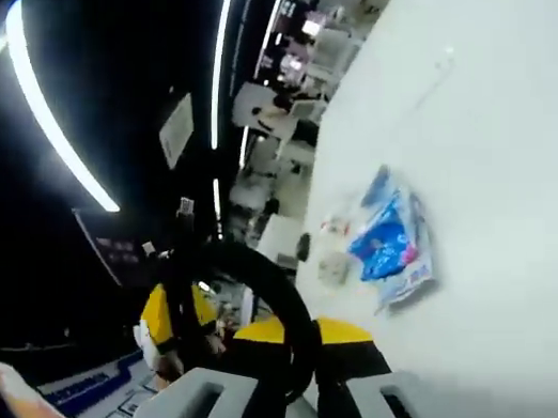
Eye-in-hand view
The spot at x=442, y=76 is at a depth of 9 inches.
Checking the spot at x=397, y=139 against the packet at x=393, y=244, the farther from the camera turns out to be the spot at x=397, y=139.
The camera's distance to the spot at x=336, y=48 comes out to 74 inches.
From the lens, the spot at x=336, y=232 is about 19 inches away.
Comparing the spot at x=285, y=104 and the spot at x=399, y=74, the smaller distance from the camera belongs to the spot at x=399, y=74.
The spot at x=125, y=119 lies at roughly 89 inches from the camera.
The Euclidean distance from the packet at x=393, y=244 to the spot at x=125, y=119 measures 125 inches.
